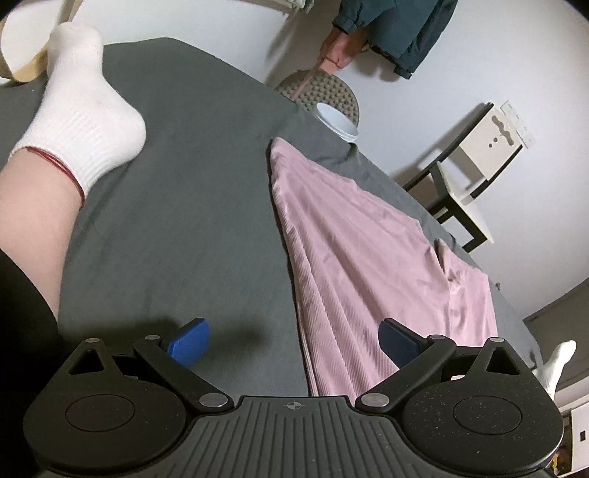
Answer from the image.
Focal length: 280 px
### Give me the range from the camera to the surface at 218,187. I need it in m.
0.258 m or so.

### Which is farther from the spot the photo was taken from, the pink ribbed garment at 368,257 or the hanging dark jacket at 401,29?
That would be the hanging dark jacket.

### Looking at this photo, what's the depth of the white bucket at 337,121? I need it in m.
1.096 m from the camera.

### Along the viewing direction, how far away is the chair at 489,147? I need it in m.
The camera is 1.208 m from the chair at 489,147.

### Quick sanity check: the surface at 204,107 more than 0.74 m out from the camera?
No

